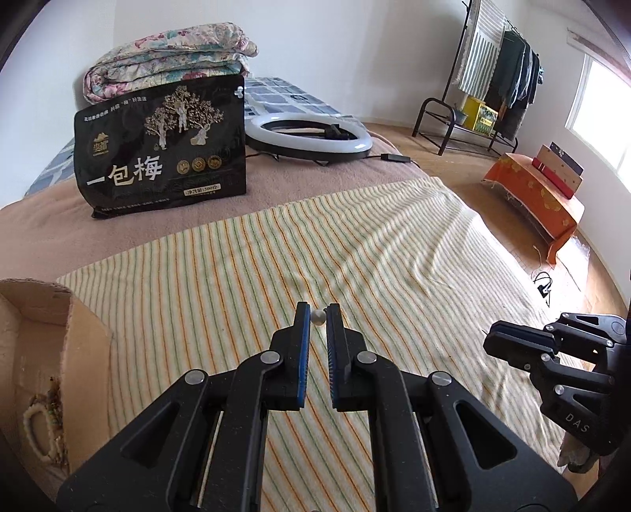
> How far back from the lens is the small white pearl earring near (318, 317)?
Approx. 122 millimetres
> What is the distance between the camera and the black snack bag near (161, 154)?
Approx. 227 millimetres
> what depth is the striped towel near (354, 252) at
Approx. 247 millimetres
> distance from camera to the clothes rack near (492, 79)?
Approx. 1247 millimetres
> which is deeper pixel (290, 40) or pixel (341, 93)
Pixel (341, 93)
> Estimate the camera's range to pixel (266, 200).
Approx. 296 millimetres
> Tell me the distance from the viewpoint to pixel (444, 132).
Approx. 1932 millimetres
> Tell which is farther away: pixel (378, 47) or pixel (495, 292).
Pixel (378, 47)
